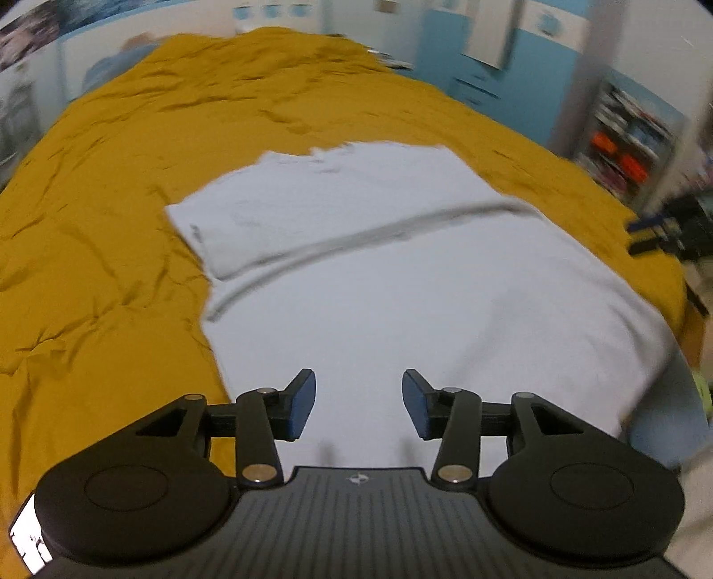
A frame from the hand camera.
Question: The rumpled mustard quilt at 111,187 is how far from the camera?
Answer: Along the camera's viewing axis, the rumpled mustard quilt at 111,187 is 45.2cm out.

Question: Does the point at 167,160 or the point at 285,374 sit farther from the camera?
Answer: Of the two, the point at 167,160 and the point at 285,374, the farther is the point at 167,160.

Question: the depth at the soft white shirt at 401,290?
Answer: The soft white shirt at 401,290 appears at a camera distance of 31.9cm.

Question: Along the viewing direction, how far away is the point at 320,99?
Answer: The point at 320,99 is at a depth of 78.2cm.

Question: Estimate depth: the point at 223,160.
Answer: The point at 223,160 has a depth from the camera of 52.3cm.

